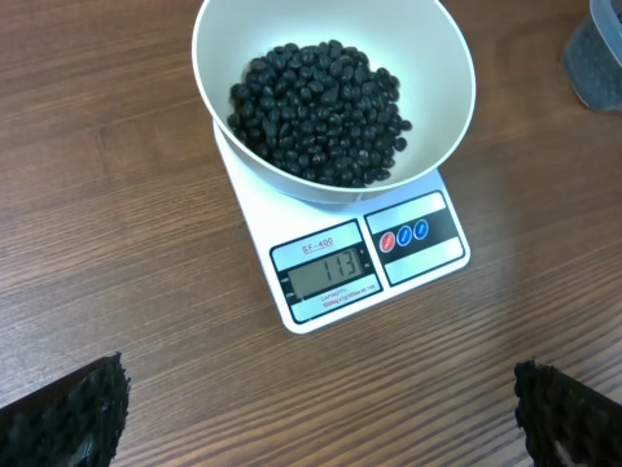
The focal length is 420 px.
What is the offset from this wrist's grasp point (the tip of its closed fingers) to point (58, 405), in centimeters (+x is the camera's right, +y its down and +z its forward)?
(-4.8, -0.4, -2.1)

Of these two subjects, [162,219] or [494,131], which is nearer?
[162,219]

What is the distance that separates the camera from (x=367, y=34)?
1.013 feet

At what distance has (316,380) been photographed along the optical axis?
290mm

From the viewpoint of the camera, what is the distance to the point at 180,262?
0.982 feet

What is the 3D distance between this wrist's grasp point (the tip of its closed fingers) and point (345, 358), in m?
0.211

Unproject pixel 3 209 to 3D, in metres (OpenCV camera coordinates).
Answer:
(-0.207, -0.016, 0.292)

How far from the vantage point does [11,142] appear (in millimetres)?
306

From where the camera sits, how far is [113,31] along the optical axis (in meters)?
0.342

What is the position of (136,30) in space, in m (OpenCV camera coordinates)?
(-0.140, -0.164, 0.345)

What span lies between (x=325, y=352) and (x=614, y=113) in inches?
14.54

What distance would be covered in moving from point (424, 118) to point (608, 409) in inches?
9.91

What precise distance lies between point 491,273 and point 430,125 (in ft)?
0.436

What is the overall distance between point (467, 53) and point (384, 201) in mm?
111

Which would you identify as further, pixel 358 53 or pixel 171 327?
pixel 358 53

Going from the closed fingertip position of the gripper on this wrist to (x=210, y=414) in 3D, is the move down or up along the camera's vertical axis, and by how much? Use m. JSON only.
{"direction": "down", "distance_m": 0.084}

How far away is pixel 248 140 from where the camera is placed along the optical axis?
0.281 m

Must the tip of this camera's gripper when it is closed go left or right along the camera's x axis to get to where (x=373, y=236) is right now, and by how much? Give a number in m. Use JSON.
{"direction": "right", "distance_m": 0.042}

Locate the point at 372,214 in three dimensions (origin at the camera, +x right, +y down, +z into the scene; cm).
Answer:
(4.5, -1.4, 30.5)

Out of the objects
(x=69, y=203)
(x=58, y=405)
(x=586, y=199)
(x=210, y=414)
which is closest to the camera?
(x=58, y=405)

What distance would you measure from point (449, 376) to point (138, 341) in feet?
0.720

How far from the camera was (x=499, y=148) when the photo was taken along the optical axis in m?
0.366

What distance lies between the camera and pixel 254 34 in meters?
0.290

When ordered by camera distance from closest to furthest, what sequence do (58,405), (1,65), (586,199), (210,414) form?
(58,405), (210,414), (1,65), (586,199)

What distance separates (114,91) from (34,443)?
31.4cm

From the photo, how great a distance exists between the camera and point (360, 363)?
298 mm

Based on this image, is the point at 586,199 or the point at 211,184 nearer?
the point at 211,184
